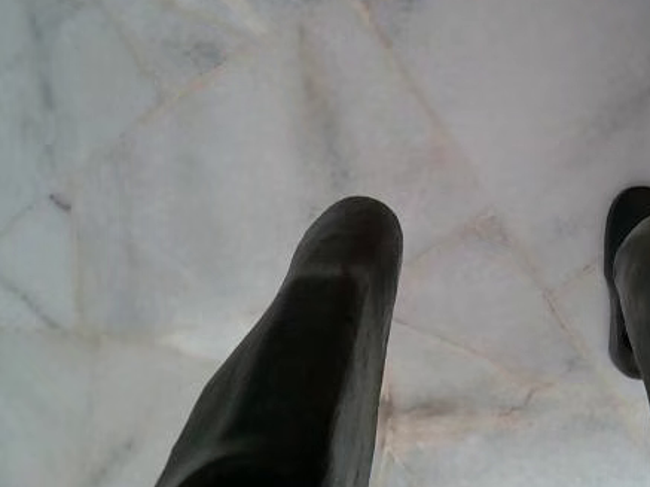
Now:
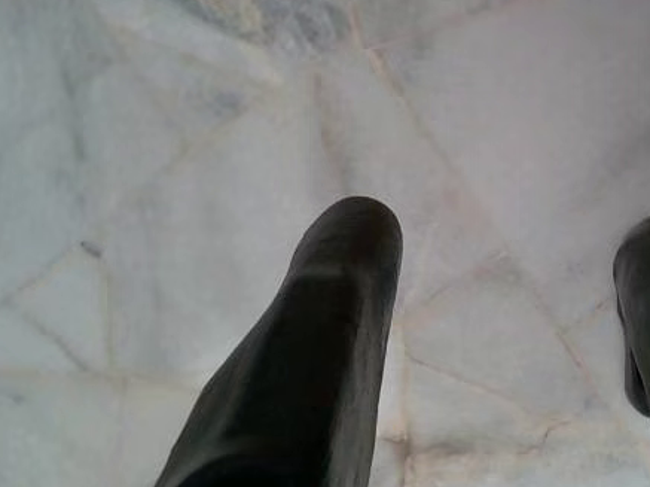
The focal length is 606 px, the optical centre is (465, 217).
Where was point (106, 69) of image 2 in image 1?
[76, 13]
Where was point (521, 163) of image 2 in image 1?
[511, 121]
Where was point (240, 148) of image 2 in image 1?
[219, 99]
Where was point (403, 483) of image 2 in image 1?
[384, 443]
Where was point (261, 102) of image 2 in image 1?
[242, 52]
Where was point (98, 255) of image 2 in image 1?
[68, 208]
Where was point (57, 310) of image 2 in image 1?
[24, 265]
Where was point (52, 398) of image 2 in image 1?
[19, 356]
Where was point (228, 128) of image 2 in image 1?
[207, 79]
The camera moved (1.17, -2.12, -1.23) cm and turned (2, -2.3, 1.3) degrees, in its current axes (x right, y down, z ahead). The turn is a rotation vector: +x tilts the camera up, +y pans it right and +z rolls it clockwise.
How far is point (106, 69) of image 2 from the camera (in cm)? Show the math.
Same point in image 1: (76, 13)
Lens distortion: small
With the camera's turn undone = (76, 13) rotated by (-2, 2.3, -1.3) degrees = (109, 49)
Disparity in y = 49 - 69 = -20 px
Pixels from centre = 49 - 217 = -168 px
Depth = (focal length * move down - pixels from centre * move ahead) / disparity = (606 * (-2.12) - (-168) * (-1.23)) / (-20) = (-1284.72 - 206.64) / (-20) = -1491.36 / (-20) = 74.6 cm
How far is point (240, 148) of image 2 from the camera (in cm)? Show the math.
Same point in image 1: (219, 99)
Lens distortion: small
With the camera's turn undone = (219, 99) rotated by (-2, 2.3, -1.3) degrees = (246, 128)
Disparity in y = 128 - 148 = -20 px
Pixels from centre = 128 - 217 = -89 px
Depth = (focal length * move down - pixels from centre * move ahead) / disparity = (606 * (-2.12) - (-89) * (-1.23)) / (-20) = (-1284.72 - 109.47) / (-20) = -1394.19 / (-20) = 69.7 cm
